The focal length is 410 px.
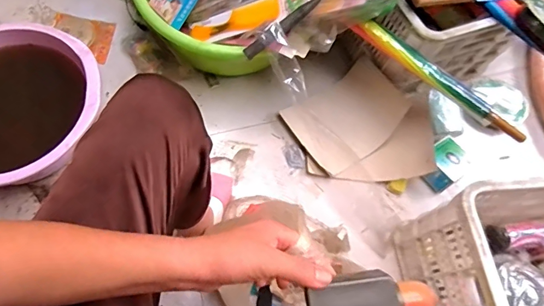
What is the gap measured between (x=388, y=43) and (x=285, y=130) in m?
0.304

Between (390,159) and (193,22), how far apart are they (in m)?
0.541

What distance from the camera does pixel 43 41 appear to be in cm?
83.2

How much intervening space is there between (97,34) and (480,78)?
3.320 ft

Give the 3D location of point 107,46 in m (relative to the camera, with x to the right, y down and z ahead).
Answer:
(-0.442, -0.284, 1.026)

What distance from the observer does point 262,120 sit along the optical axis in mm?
1021

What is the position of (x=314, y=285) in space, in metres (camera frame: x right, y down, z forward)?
(0.033, 0.112, 0.374)

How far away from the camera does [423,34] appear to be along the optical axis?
33.61 inches

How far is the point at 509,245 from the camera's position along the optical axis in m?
0.925

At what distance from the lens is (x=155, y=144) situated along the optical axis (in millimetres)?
456

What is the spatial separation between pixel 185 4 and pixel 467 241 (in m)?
0.686

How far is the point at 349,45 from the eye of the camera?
3.565ft

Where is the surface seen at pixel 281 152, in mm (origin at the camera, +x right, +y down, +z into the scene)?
(16, -3, 1001)

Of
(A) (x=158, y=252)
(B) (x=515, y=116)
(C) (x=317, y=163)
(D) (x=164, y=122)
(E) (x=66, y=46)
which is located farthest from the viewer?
(B) (x=515, y=116)

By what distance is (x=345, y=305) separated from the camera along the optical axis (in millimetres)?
382

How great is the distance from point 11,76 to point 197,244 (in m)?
0.732

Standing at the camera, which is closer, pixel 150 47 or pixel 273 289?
pixel 273 289

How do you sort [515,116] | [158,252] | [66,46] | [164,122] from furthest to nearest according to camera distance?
[515,116] → [66,46] → [164,122] → [158,252]

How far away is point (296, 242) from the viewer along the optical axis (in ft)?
1.334

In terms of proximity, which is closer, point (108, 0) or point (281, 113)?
point (281, 113)

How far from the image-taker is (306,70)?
1.087 m

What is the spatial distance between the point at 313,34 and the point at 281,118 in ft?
0.802

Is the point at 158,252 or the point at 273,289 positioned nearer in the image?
the point at 158,252
